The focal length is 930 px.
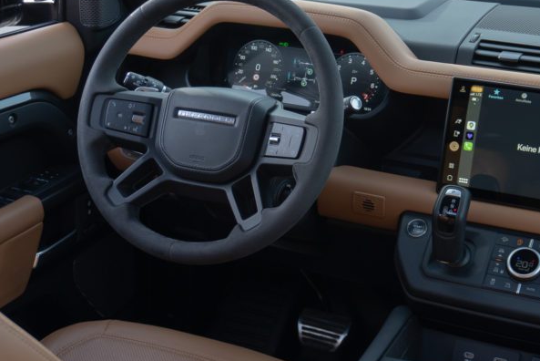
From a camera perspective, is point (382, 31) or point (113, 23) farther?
point (113, 23)

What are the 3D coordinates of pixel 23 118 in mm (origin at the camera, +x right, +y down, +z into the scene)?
(-620, -157, 2400)

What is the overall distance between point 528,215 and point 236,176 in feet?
2.30

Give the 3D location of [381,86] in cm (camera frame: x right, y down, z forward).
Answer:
(28, -24, 232)

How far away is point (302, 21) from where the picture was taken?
1.81 meters

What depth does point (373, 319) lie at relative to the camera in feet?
8.81

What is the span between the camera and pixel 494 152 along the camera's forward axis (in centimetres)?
210

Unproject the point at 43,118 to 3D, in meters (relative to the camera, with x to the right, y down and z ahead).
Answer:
(-0.59, -0.16, 2.47)

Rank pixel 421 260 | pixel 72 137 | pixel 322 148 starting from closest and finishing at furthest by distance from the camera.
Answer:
1. pixel 322 148
2. pixel 421 260
3. pixel 72 137

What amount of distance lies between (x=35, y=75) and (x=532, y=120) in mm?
1257

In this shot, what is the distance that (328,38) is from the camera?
7.73 feet

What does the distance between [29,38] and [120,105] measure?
554 millimetres

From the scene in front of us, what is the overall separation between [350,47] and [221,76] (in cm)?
41

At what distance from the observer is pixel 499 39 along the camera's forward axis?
2.25 metres

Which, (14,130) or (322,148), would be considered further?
(14,130)

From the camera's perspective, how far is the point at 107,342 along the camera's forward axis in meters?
2.08

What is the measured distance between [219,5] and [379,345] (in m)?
0.97

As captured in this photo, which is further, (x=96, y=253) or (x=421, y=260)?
(x=96, y=253)

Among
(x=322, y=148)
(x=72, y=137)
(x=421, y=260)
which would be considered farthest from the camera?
(x=72, y=137)

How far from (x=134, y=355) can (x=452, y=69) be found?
0.97m

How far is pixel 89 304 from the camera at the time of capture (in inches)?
105

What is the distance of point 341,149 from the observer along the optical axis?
234 cm

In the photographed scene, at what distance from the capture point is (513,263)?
6.81ft
